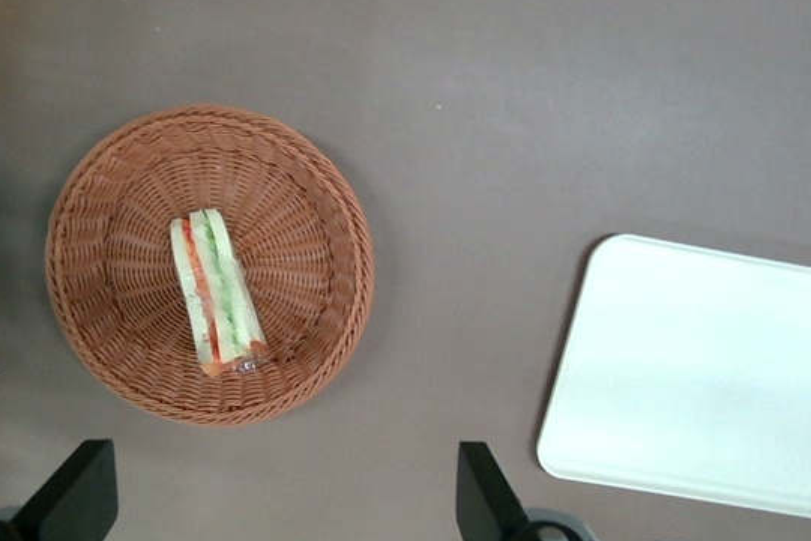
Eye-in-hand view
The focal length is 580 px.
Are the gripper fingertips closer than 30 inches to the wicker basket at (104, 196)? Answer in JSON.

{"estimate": true}

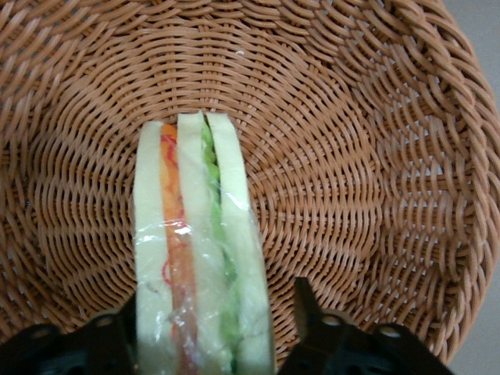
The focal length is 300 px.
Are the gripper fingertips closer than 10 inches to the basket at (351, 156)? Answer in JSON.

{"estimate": true}

